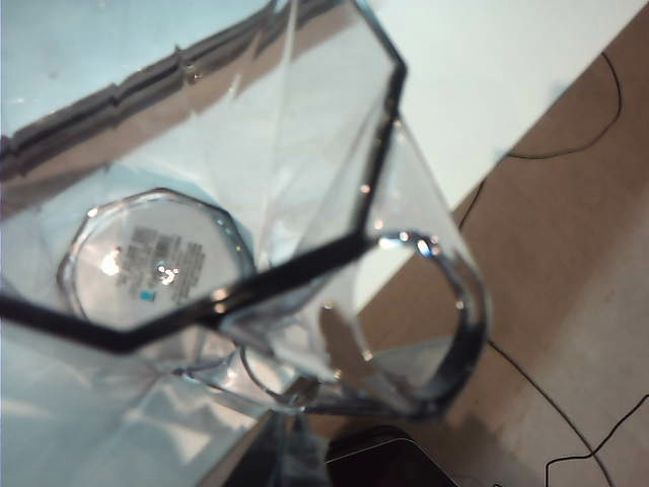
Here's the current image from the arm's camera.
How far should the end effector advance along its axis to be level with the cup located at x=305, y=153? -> Approximately 11.4 centimeters
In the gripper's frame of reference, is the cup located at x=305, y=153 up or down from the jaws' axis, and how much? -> Up by 2.2 centimeters
